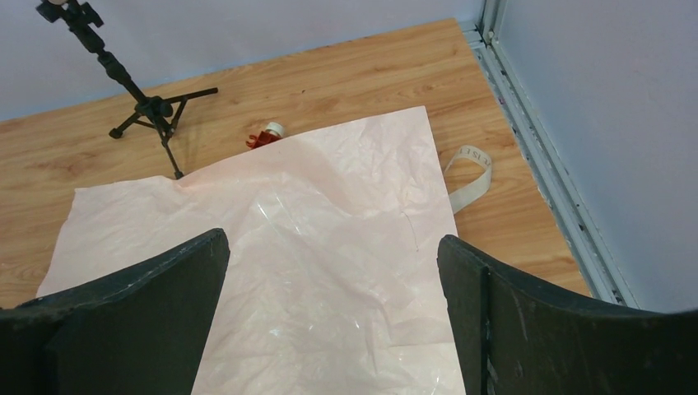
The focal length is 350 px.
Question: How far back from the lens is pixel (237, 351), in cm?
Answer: 39.2 cm

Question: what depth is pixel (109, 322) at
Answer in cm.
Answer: 7.6 cm

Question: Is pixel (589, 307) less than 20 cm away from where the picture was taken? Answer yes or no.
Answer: yes

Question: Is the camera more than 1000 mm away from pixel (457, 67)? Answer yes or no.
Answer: no

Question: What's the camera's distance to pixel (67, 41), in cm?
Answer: 55.8 cm

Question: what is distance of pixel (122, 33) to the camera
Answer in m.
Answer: 0.558 m

